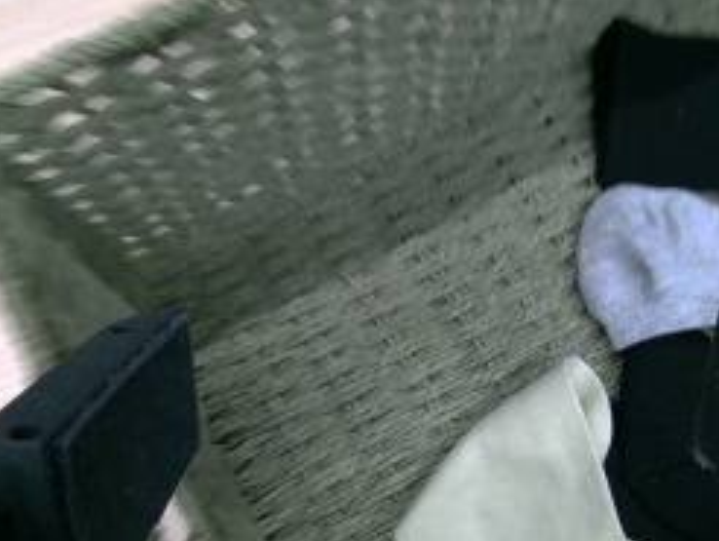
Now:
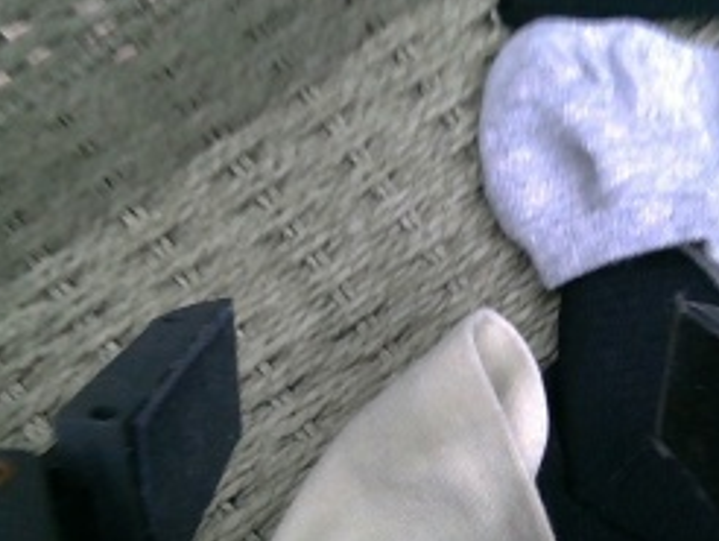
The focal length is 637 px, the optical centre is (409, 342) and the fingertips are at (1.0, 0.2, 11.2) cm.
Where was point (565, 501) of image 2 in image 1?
[620, 488]
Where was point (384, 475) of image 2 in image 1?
[501, 453]
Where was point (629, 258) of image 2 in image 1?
[670, 334]
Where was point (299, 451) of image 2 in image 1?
[442, 439]
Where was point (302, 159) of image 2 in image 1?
[463, 255]
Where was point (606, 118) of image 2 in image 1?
[660, 247]
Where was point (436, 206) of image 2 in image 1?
[546, 292]
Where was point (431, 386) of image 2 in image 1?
[539, 398]
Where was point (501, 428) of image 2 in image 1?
[583, 427]
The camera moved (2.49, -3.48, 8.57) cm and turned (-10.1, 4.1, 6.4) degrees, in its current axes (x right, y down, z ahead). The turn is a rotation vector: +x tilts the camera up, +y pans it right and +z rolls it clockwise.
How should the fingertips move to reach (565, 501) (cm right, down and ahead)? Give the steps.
Same point in image 1: (620, 488)
Lens distortion: small
Without the rotation = (620, 488) rotated by (10.1, -4.1, -6.4) degrees = (575, 351)
Disparity in y = 351 - 501 = -150 px
Pixels from centre = 351 - 342 = 9 px
Depth = (focal length × move down - pixels from centre × move ahead) / disparity = (637 × (-3.48) - 9 × 8.57) / (-150) = (-2216.76 - 77.13) / (-150) = -2293.89 / (-150) = 15.3 cm
Right of the camera = (x - centre x) × depth / focal length = (565 - 409) × 15.3 / 637 = 3.7 cm
Down from the camera = (y - centre y) × depth / focal length = (501 - 342) × 15.3 / 637 = 3.8 cm
Offset = (right, down, depth) - fingertips = (3.7, 3.8, 15.3) - (1.0, 0.2, 11.2) = (2.7, 3.6, 4.1) cm
Between the fingers? no
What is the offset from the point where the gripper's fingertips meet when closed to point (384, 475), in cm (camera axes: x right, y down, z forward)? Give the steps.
Same point in image 1: (501, 453)
Lens distortion: small
Without the rotation = (501, 453) rotated by (10.1, -4.1, -6.4) degrees = (459, 331)
Disparity in y = 331 - 475 = -144 px
Pixels from centre = 331 - 342 = -11 px
Depth = (focal length × move down - pixels from centre × move ahead) / disparity = (637 × (-3.48) - (-11) × 8.57) / (-144) = (-2216.76 - (-94.27)) / (-144) = -2122.49 / (-144) = 14.7 cm
Right of the camera = (x - centre x) × depth / focal length = (384 - 409) × 14.7 / 637 = -0.6 cm
Down from the camera = (y - centre y) × depth / focal length = (475 - 342) × 14.7 / 637 = 3.1 cm
Offset = (right, down, depth) - fingertips = (-0.6, 3.1, 14.7) - (1.0, 0.2, 11.2) = (-1.6, 2.9, 3.5) cm
Between the fingers? no
